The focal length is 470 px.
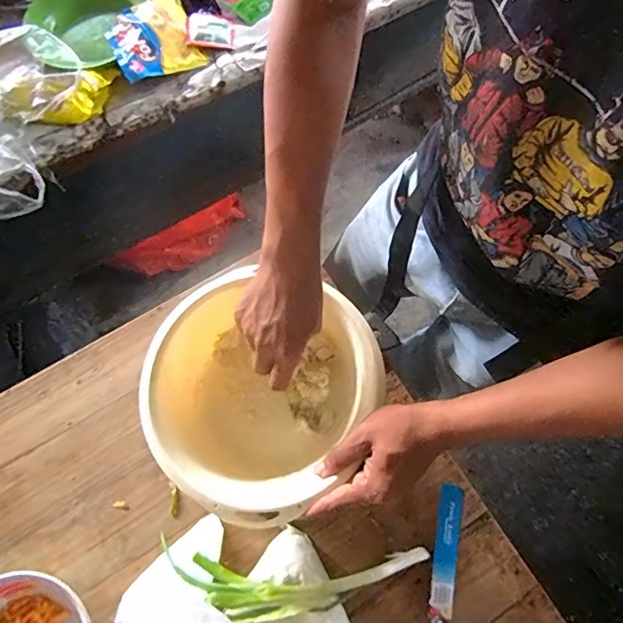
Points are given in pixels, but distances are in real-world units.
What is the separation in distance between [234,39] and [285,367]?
0.62m

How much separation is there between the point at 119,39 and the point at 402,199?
0.55 metres

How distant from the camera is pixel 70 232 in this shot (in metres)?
1.10

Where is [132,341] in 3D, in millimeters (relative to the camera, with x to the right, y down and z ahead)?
(-233, 37, 630)

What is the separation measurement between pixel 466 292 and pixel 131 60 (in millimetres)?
645

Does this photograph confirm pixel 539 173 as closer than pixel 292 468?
Yes

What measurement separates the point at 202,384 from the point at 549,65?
0.48 m

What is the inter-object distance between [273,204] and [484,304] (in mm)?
254

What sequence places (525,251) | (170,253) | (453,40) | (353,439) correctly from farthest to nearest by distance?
(170,253) → (353,439) → (525,251) → (453,40)

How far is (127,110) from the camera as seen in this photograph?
2.454ft

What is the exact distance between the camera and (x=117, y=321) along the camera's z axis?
1420 mm

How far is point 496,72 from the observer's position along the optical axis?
249 millimetres

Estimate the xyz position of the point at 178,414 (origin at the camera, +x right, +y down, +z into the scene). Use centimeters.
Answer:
(-15.2, 11.6, 55.5)

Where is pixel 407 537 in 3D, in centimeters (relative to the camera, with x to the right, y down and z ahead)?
(11.0, 25.4, 54.5)

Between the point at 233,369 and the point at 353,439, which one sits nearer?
the point at 353,439

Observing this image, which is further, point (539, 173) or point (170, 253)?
point (170, 253)

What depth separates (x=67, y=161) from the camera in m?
0.73

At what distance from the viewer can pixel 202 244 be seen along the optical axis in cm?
146.8

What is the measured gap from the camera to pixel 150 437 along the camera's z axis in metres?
0.48

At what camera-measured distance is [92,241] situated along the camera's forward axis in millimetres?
1153

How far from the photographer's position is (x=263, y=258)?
0.45 metres

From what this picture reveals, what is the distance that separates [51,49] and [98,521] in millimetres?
662

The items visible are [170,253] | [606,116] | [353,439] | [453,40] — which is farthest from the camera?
[170,253]
